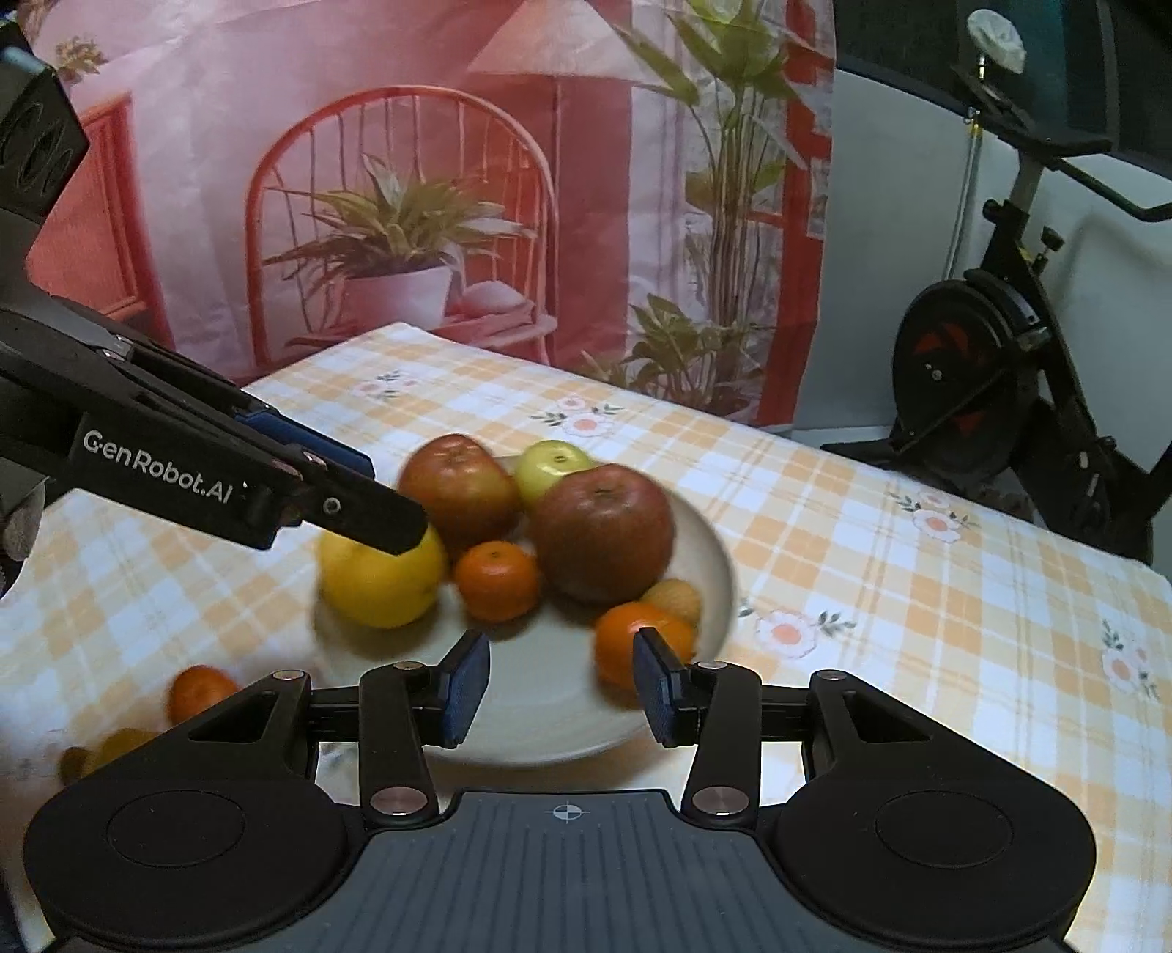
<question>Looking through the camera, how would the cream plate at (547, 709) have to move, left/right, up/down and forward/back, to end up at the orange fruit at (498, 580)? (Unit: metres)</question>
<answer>0.022 to the left, then 0.051 up, then 0.023 forward</answer>
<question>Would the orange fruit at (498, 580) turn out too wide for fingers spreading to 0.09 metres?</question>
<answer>Nope.</answer>
